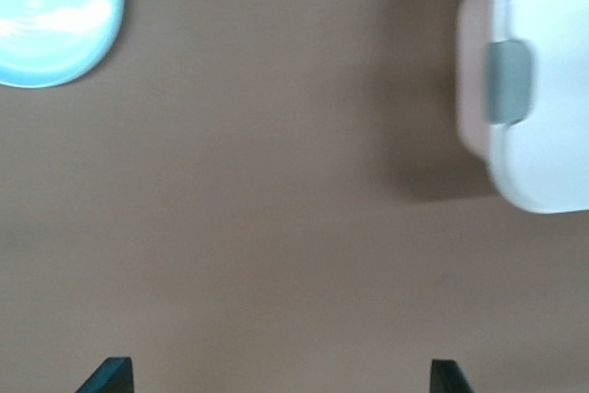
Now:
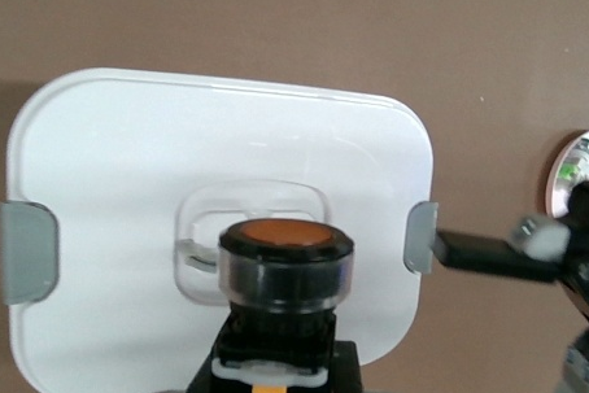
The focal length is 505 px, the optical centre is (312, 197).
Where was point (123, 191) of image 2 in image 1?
[584, 25]
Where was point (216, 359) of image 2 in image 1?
on the gripper
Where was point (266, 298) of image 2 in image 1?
moved
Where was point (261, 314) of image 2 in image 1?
moved
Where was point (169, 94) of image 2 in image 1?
out of view
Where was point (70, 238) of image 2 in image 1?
[543, 68]
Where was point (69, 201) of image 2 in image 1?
[544, 37]
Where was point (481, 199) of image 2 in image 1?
out of view
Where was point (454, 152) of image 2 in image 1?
out of view
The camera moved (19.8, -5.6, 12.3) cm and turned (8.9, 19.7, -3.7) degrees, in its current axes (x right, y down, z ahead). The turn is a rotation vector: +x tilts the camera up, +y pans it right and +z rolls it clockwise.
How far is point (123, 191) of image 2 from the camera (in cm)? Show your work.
In image 1: (584, 25)
Lens distortion: small
Corrected for the turn = (584, 25) rotated by (-8.9, -19.7, 3.7) degrees = (389, 133)
Shift in x = 389 − 123 = 266 px
Pixels from centre = 389 − 312 = 77 px
Depth = (focal length × move right − pixels from centre × move ahead) ÷ shift = (505 × 19.8 − 77 × 12.3) ÷ 266 = (9999 − 947.1) ÷ 266 = 9051.9 ÷ 266 = 34.0 cm
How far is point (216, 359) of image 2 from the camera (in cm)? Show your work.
In image 1: it moves with the camera, so can't triangulate
Depth by eye ≈ 11.8 cm
